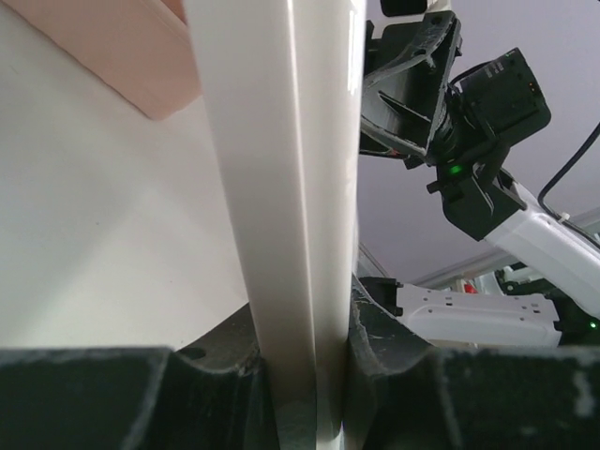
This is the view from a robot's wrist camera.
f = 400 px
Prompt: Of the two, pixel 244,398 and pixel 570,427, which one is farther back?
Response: pixel 244,398

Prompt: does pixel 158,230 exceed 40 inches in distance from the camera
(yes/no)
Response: No.

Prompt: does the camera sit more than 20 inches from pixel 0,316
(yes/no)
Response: No.

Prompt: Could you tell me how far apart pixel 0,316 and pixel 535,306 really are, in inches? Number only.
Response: 21.8

